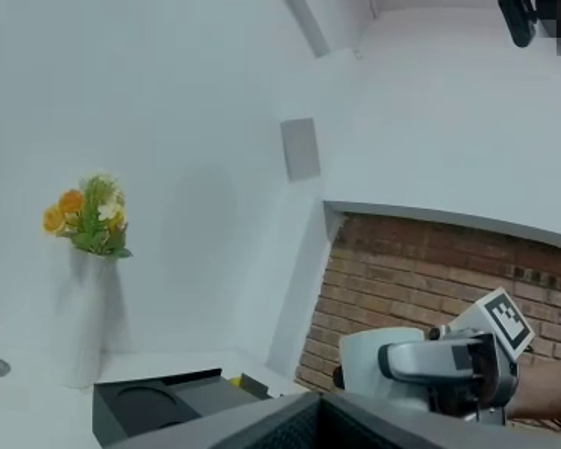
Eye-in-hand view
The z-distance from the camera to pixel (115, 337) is 45.9 cm.
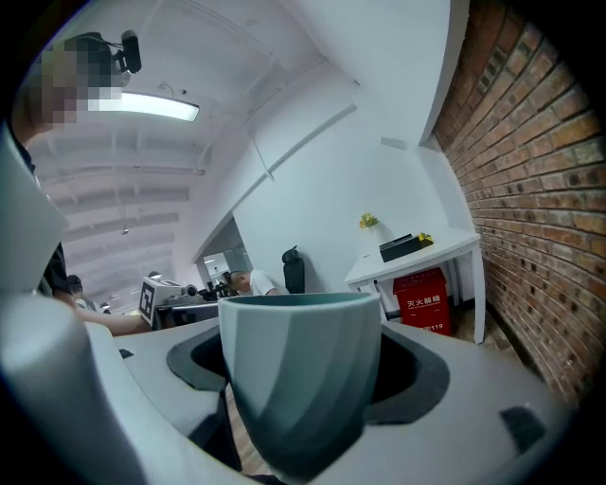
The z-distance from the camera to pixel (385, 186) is 109.7 cm.
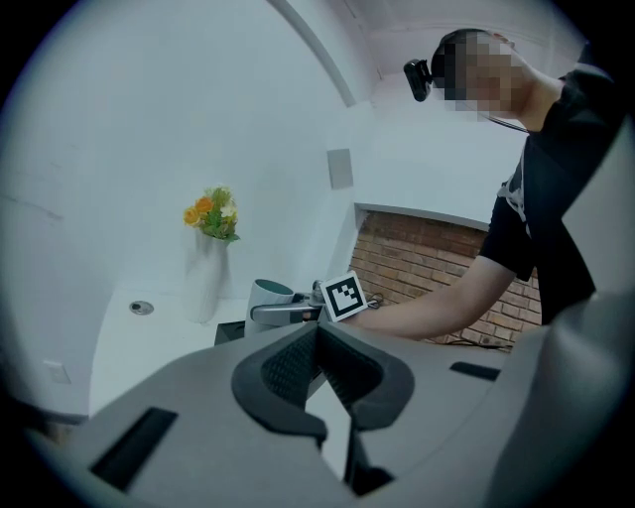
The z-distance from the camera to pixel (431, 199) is 60.7 cm.
